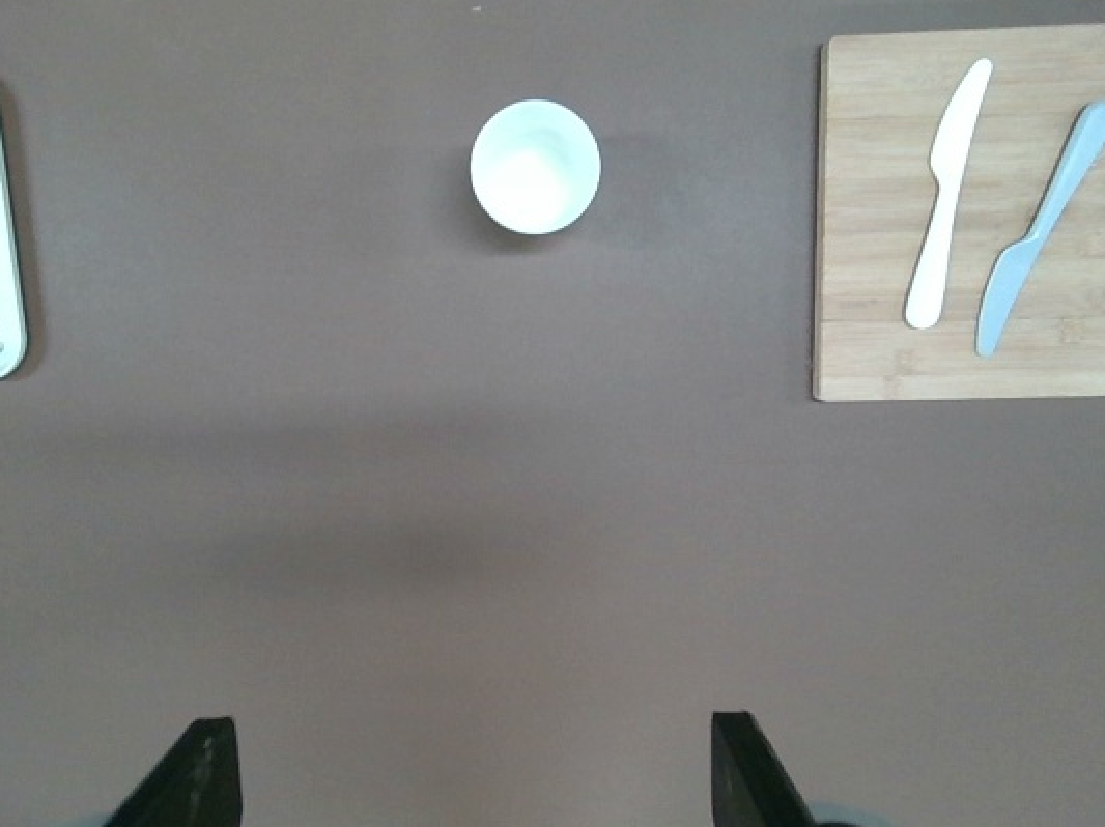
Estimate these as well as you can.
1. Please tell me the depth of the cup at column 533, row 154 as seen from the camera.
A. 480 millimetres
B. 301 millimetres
A
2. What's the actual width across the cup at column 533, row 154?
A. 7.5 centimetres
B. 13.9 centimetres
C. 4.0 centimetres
A
